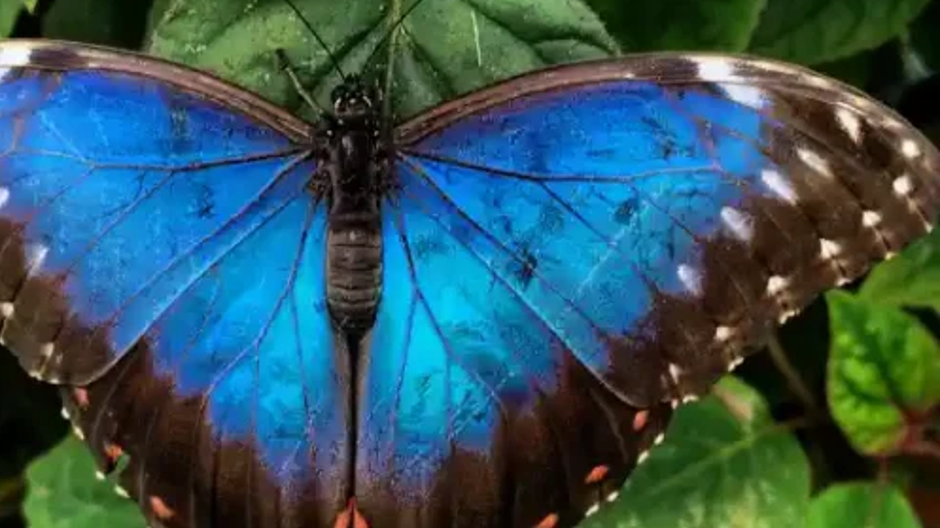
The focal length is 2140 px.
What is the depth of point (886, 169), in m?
0.230
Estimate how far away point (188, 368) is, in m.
0.248
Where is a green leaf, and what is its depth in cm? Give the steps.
Location: (356, 2)
Edge pixels: (152, 17), (587, 10)
Apparent size = sqrt((587 - 152)**2 + (17 - 10)**2) = 435 px
True size ~ 4.7 cm
Depth = focal length * true size / apparent size = 2140 * 4.7 / 435 = 23.1 cm
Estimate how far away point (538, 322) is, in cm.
24.2
